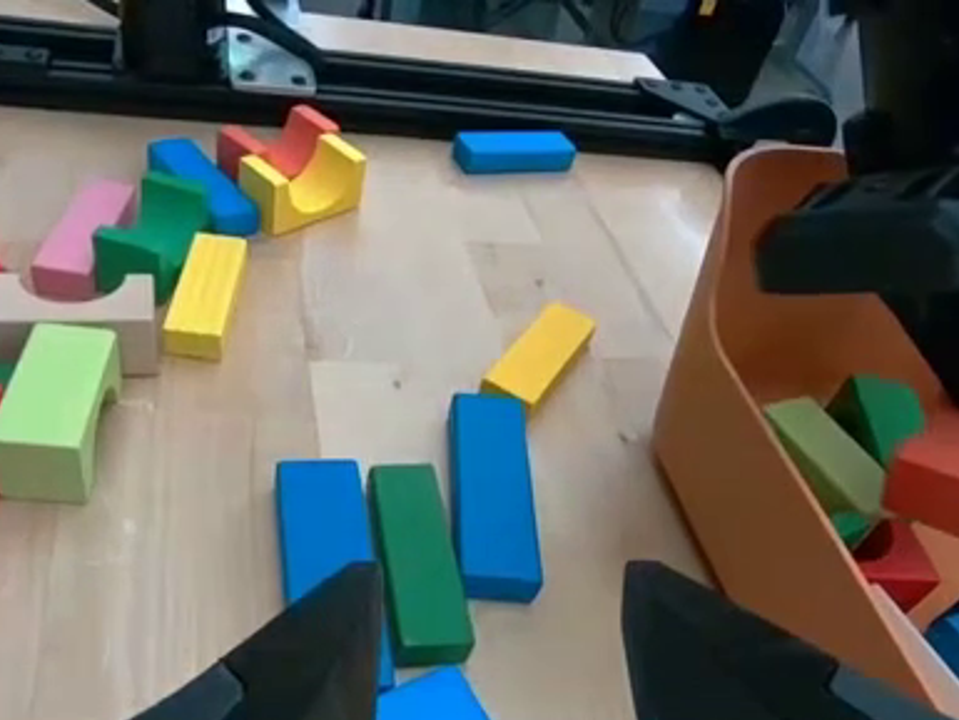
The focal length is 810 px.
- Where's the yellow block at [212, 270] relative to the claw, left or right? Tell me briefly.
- Left, judging by the image.
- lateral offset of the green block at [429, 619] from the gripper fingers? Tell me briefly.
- Something like 0.4 inches left.
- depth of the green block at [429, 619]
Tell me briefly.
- It's about 9.9 inches away.
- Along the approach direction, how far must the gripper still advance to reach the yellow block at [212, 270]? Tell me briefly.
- 10.1 inches.
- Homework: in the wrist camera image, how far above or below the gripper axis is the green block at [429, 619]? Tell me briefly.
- 3.2 inches down relative to the gripper axis.
